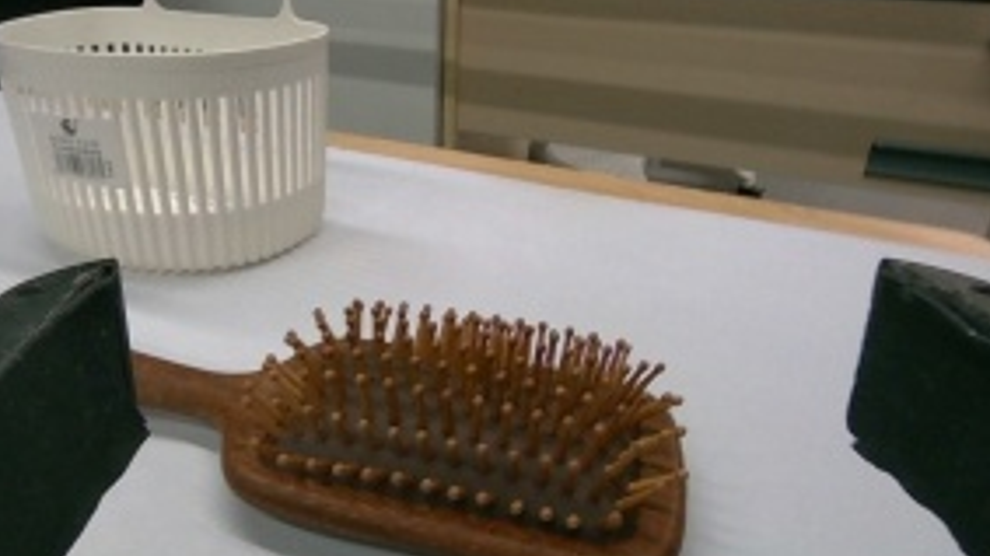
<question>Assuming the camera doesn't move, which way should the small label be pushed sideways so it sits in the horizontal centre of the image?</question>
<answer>Right.</answer>
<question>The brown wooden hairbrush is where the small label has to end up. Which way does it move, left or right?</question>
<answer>Right.</answer>
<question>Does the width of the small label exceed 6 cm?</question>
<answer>No.</answer>
